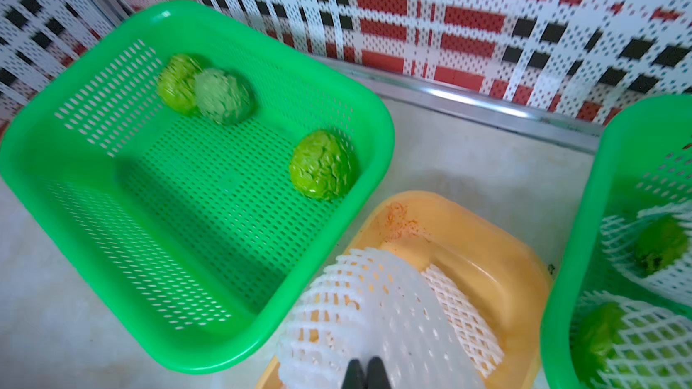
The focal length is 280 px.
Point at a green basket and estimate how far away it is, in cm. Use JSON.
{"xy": [189, 365], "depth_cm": 19.6}
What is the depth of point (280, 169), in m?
0.350
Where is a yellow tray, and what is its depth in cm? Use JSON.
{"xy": [475, 230], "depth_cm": 24.7}
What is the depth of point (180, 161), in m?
0.373
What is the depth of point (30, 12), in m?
0.446
